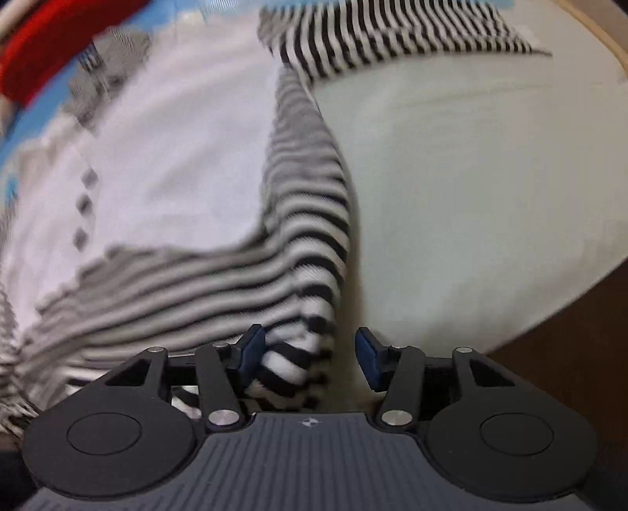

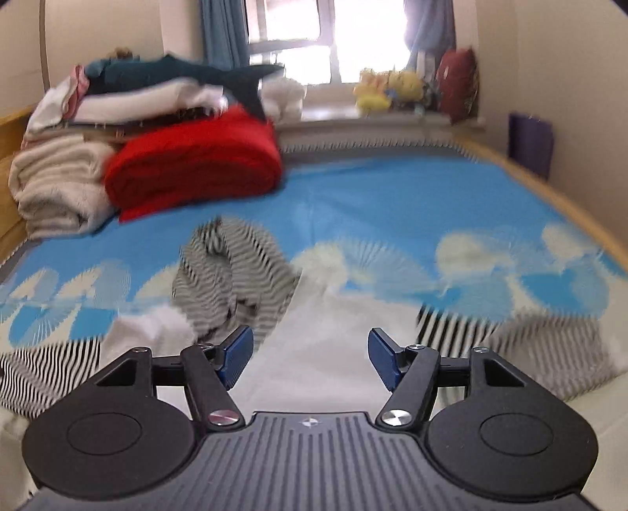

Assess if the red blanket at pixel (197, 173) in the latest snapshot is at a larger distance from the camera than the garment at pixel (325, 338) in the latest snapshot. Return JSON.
{"value": true}
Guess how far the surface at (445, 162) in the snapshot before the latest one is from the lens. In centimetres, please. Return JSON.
{"value_cm": 20.7}
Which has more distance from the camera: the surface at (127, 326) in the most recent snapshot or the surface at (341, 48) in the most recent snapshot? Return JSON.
{"value": "surface at (341, 48) in the most recent snapshot"}
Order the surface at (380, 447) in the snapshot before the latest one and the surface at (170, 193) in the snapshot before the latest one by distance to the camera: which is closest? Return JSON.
{"value": "surface at (380, 447) in the snapshot before the latest one"}
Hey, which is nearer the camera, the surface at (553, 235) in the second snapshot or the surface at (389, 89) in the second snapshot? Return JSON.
{"value": "surface at (553, 235) in the second snapshot"}
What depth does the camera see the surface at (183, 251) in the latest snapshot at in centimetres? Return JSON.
{"value_cm": 61.6}
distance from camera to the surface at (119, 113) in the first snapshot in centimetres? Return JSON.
{"value_cm": 31.4}
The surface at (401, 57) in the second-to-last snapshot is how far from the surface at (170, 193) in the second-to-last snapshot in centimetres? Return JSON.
{"value_cm": 27.6}
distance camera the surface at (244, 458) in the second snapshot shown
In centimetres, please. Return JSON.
{"value_cm": 4.5}
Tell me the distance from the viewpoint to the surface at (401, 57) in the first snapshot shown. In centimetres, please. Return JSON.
{"value_cm": 25.2}
